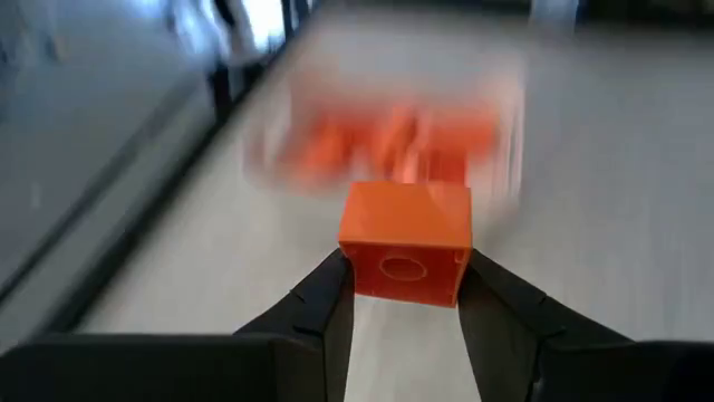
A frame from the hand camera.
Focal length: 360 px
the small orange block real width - 32 mm.
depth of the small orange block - 89 mm.
